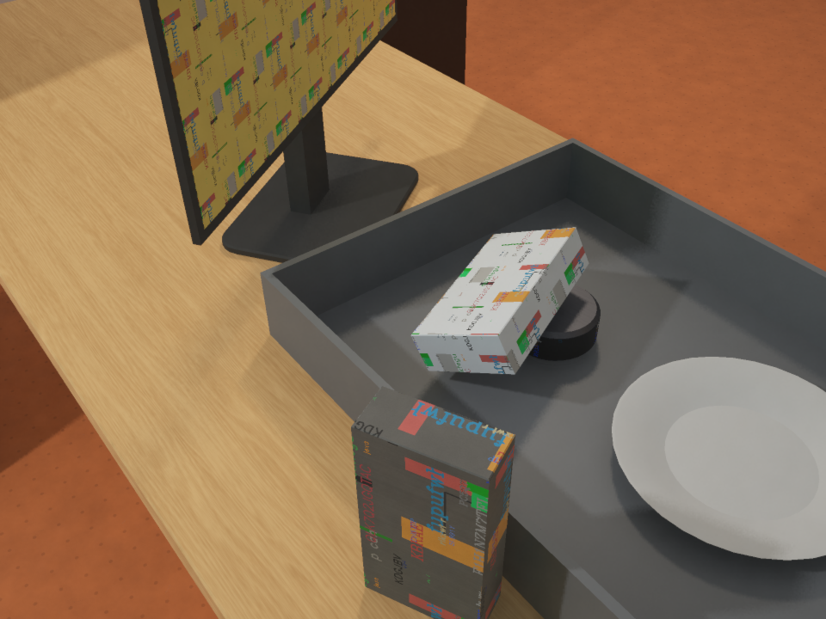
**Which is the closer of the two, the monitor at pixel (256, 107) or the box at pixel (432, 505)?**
box

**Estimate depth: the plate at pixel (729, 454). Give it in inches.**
27.3

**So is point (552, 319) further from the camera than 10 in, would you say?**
Yes.

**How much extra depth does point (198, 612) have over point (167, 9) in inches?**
25.9

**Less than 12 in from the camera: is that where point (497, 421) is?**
No.

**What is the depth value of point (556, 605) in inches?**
22.4

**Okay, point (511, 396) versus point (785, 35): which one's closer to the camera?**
point (511, 396)

